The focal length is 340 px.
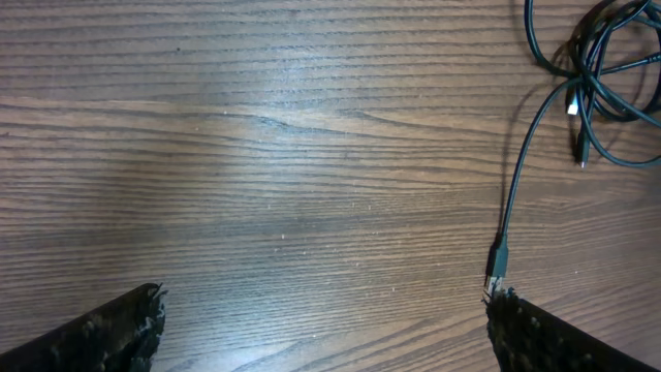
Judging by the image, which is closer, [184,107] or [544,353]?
[544,353]

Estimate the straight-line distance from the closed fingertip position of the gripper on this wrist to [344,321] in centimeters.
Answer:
17.0

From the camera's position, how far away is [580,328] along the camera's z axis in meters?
0.335

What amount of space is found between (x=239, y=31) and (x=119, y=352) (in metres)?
0.179

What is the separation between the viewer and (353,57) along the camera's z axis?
22.3 cm

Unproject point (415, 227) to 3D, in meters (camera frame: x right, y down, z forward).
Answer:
(0.065, 0.032, 0.258)

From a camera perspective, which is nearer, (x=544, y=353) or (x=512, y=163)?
(x=544, y=353)

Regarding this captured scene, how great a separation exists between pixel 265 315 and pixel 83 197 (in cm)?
13.3

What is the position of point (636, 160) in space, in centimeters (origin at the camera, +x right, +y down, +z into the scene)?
(29.6, -2.5, 32.2)

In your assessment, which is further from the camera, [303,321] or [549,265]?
[549,265]

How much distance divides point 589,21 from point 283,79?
264 mm

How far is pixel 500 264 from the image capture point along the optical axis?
286 millimetres

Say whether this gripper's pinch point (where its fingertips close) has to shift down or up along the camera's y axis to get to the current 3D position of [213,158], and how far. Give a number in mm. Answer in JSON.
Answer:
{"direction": "up", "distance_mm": 51}

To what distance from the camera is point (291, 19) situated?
0.680 ft

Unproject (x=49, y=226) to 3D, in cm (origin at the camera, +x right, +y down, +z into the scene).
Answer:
(-15.7, 2.2, 18.5)

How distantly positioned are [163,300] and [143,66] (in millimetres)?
141

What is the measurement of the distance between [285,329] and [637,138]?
366mm

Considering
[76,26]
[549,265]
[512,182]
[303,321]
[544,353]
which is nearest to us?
[544,353]

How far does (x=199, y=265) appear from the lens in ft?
0.699

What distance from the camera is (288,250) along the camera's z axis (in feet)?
0.753

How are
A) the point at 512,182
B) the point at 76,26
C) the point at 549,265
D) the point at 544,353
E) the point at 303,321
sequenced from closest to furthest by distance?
1. the point at 544,353
2. the point at 76,26
3. the point at 303,321
4. the point at 512,182
5. the point at 549,265

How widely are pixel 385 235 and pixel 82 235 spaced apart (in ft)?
0.634

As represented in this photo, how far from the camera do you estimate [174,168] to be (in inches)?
7.88

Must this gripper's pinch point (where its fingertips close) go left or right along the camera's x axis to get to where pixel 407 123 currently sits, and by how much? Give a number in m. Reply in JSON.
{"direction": "right", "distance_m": 0.056}

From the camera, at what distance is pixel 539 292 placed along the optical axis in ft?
1.015

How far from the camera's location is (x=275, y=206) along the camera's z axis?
0.222 m

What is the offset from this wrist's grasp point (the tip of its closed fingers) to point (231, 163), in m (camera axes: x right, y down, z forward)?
(-0.061, -0.048, 0.114)
